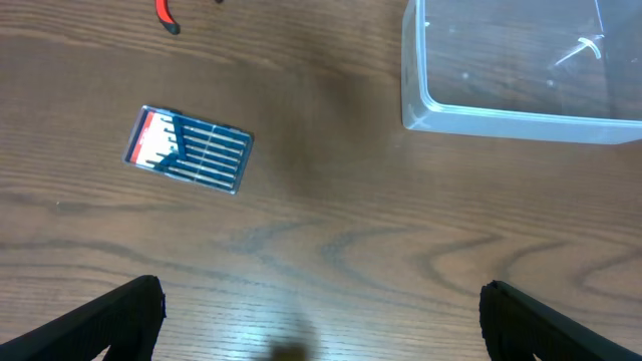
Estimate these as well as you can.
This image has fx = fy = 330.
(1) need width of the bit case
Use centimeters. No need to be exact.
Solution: Approximately 7cm.
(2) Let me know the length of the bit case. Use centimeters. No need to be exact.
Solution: Approximately 14cm.
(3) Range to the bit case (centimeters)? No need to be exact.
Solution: Approximately 37cm.
